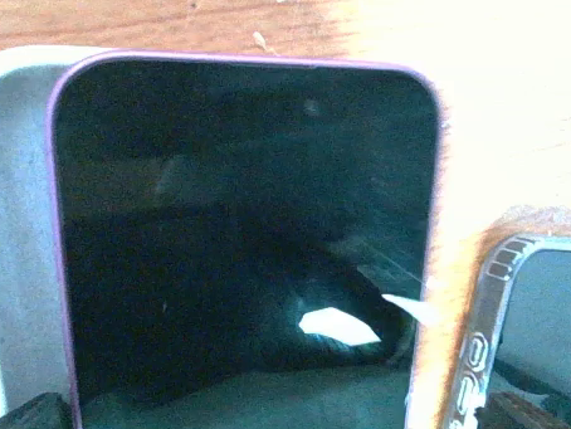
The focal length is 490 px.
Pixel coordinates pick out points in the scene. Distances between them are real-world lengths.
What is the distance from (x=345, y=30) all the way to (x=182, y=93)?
0.162 feet

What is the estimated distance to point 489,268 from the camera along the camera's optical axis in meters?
0.144

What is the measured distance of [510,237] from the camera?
14.9cm

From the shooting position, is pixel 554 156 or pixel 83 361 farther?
pixel 554 156

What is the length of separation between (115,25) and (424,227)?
73 millimetres

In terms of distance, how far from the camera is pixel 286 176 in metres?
0.092

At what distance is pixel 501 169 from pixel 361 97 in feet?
0.236

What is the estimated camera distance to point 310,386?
104 millimetres

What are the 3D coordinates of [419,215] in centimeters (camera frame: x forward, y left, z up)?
(10.4, -2.8, 0.0)

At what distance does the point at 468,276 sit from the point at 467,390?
3.4 cm

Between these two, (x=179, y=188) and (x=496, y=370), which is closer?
(x=179, y=188)

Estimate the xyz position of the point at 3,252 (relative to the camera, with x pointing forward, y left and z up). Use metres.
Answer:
(0.088, 0.052, -0.007)

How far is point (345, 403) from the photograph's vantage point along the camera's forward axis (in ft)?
0.358

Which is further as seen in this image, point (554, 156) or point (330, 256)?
point (554, 156)

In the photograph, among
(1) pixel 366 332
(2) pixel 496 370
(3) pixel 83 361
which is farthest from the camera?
(2) pixel 496 370

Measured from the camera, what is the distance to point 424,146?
100 mm

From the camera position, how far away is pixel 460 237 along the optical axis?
0.467ft

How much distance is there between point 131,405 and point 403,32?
0.103 metres

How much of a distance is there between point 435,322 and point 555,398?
56 mm

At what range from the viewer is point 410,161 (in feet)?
0.327

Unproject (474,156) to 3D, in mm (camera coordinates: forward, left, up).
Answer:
(139, -53, 16)

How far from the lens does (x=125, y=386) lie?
3.43 inches

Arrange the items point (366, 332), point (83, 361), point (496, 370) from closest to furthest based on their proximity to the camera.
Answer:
1. point (83, 361)
2. point (366, 332)
3. point (496, 370)
